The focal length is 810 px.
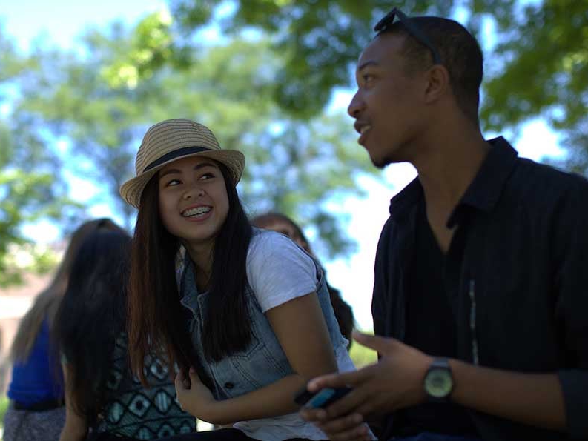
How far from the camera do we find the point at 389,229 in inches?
89.3

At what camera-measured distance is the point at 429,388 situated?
1.73 metres

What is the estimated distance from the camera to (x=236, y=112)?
2798 cm

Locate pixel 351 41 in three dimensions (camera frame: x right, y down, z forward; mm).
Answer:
(669, -2073, 9423)

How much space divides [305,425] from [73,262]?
1.78 m

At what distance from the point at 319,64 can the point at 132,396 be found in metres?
6.88

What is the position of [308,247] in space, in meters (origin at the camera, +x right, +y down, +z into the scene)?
(0.09, 0.17, 4.89)

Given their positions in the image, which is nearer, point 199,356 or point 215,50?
point 199,356

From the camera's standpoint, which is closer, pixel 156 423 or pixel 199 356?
pixel 199 356

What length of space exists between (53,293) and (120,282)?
3.24 ft

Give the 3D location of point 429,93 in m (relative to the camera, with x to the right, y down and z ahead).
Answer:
(0.32, -0.30, 1.93)

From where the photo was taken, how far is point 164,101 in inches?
1124

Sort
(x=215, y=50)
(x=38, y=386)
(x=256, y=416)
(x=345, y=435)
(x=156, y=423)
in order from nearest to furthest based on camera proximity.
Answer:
(x=345, y=435) < (x=256, y=416) < (x=156, y=423) < (x=38, y=386) < (x=215, y=50)

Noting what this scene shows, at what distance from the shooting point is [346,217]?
29690 millimetres

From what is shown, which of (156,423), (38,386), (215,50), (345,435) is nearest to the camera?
(345,435)

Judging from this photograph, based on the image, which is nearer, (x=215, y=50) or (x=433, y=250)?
(x=433, y=250)

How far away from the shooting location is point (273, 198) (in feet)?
97.5

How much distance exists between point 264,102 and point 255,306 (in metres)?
9.03

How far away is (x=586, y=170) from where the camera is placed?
59.1 ft

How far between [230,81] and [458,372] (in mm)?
27900

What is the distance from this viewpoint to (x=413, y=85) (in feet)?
6.35

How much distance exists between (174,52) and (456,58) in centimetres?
806

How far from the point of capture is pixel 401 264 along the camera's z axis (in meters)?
2.08
